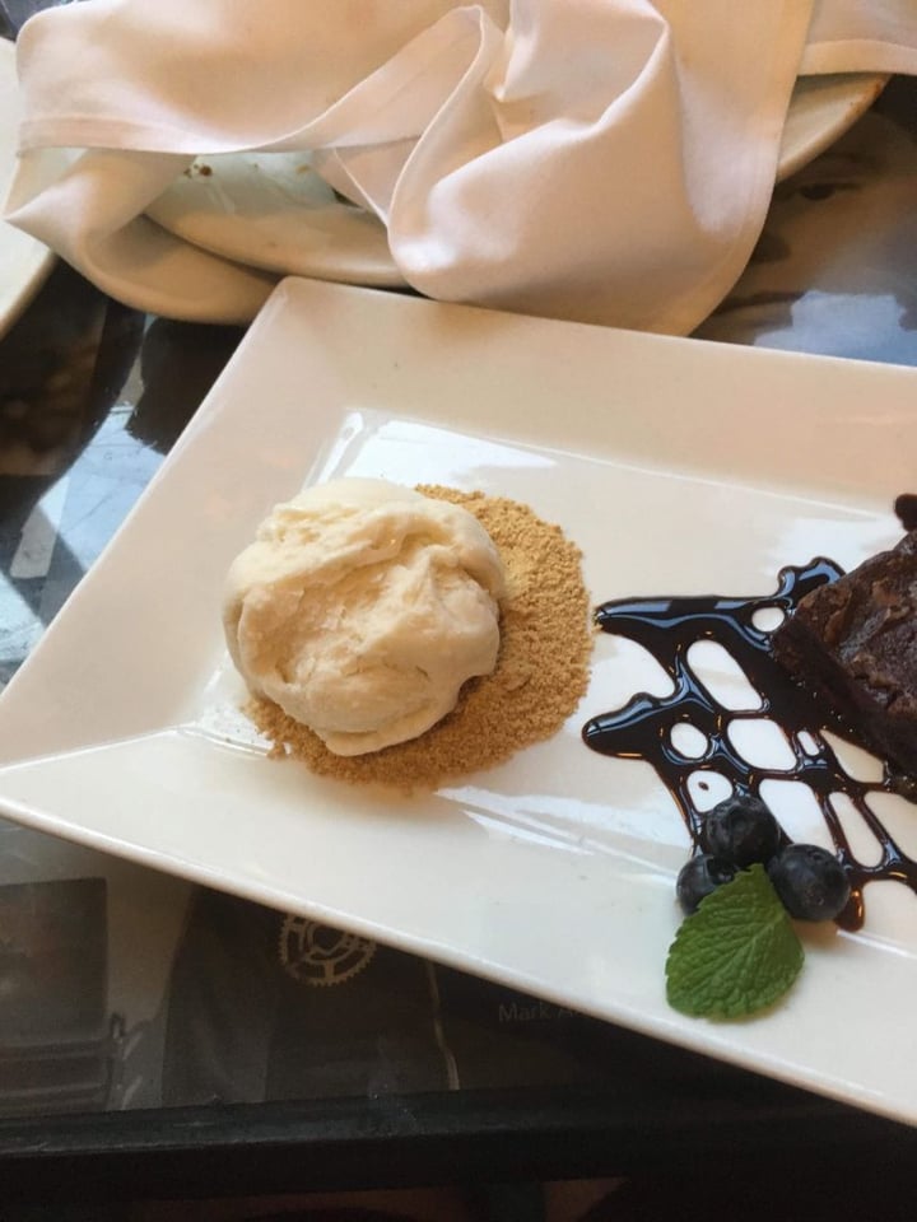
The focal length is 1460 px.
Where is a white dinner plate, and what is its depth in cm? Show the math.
Position in the image: (352, 237)
Edge pixels: (163, 227), (876, 94)
Size in the image = √((876 − 163)² + (227 − 94)²) = 725 px
True size ≈ 21.7 cm
Distance = focal length × true size ÷ size in the image = 1460 × 21.7 ÷ 725 = 43.7 cm
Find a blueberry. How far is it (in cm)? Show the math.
Position in the image: (810, 882)
Edge pixels: (780, 854), (841, 912)
Size in the image = √((841 − 780)² + (912 − 854)²) = 84 px
True size ≈ 1.8 cm
Distance = focal length × true size ÷ size in the image = 1460 × 1.8 ÷ 84 = 31.3 cm
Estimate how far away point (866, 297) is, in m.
0.429
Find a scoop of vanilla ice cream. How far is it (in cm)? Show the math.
Position in the image: (366, 611)
Edge pixels: (231, 652), (501, 568)
Size in the image = √((501 − 231)² + (652 − 568)²) = 283 px
True size ≈ 6.9 cm
Distance = focal length × true size ÷ size in the image = 1460 × 6.9 ÷ 283 = 35.6 cm
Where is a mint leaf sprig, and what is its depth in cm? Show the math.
Position in the image: (734, 951)
Edge pixels: (693, 1016), (773, 889)
Size in the image = √((773 − 693)² + (1016 − 889)²) = 150 px
True size ≈ 3.1 cm
Distance = focal length × true size ÷ size in the image = 1460 × 3.1 ÷ 150 = 30.2 cm
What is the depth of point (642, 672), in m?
0.364
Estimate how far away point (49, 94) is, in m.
0.418
